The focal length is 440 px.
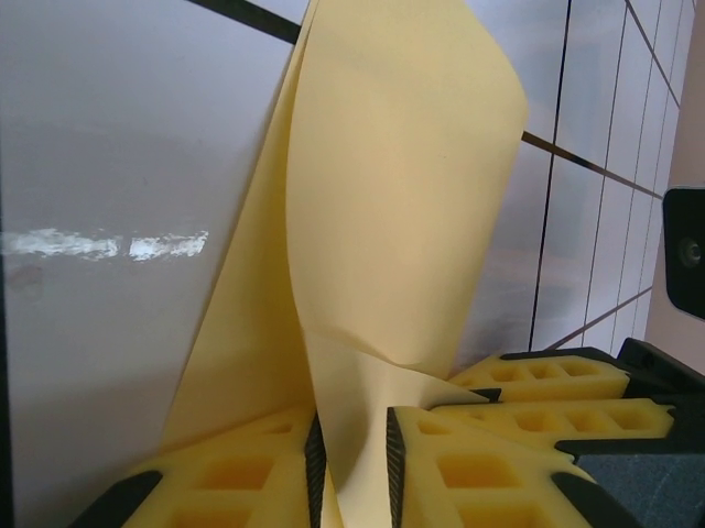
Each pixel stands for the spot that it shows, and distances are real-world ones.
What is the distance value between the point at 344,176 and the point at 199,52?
0.038 metres

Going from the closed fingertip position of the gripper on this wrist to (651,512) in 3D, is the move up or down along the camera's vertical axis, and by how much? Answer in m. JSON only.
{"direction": "down", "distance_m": 0.023}

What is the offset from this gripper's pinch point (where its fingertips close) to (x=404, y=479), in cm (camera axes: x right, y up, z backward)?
(0.7, 0.1, 2.5)

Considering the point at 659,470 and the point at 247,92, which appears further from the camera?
the point at 659,470

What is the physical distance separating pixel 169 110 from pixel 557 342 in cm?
23.6

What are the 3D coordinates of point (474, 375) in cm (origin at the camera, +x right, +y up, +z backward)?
(4.1, -3.6, -14.3)

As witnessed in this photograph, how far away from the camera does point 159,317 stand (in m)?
0.070

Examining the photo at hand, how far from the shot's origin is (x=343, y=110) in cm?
9.4

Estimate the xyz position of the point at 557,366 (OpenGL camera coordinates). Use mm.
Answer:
(68, -33, -143)

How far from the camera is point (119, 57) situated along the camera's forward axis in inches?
2.39

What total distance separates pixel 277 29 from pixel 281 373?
67 millimetres

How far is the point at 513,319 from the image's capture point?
18.6 cm

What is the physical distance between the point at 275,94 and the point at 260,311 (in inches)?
1.63

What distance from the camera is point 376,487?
11.2 cm

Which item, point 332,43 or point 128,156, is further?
point 332,43

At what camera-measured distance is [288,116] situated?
3.30 inches

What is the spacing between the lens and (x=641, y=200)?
37.9 centimetres

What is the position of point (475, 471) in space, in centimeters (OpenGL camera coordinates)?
(2.0, -3.4, -7.1)

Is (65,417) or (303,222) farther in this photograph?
(303,222)

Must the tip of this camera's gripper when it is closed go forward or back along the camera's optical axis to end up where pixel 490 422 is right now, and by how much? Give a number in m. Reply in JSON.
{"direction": "forward", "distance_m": 0.021}

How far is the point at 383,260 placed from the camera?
110 millimetres

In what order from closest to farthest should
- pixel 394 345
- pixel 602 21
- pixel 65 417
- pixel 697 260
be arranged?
pixel 65 417 → pixel 394 345 → pixel 697 260 → pixel 602 21

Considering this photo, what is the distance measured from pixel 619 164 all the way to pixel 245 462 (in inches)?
12.59

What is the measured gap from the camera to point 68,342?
61 mm

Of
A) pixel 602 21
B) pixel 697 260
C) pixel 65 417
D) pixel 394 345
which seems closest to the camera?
pixel 65 417

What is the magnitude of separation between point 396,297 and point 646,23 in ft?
1.051

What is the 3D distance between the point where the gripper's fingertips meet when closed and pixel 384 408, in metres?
0.021
